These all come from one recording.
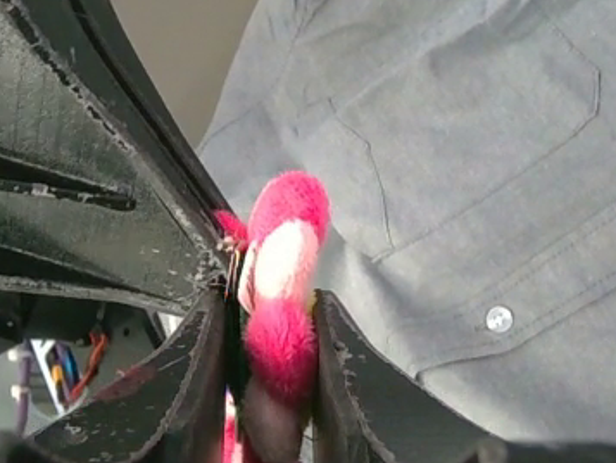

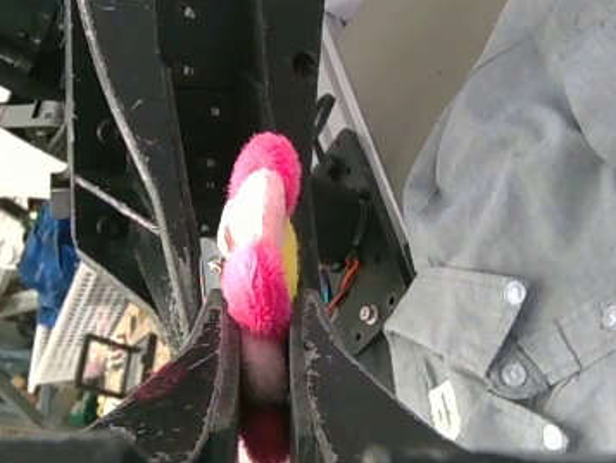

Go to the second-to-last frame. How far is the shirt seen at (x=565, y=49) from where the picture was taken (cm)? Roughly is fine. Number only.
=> 31
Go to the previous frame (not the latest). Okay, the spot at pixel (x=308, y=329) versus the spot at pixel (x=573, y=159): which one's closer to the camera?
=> spot at pixel (x=308, y=329)
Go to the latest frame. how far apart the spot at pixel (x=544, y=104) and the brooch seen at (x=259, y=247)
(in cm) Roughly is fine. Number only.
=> 30
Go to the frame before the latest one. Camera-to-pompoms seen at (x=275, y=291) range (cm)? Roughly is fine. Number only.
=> 12
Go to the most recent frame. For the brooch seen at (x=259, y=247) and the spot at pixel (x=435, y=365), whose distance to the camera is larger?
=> spot at pixel (x=435, y=365)
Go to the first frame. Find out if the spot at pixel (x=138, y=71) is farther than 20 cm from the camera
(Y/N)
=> N
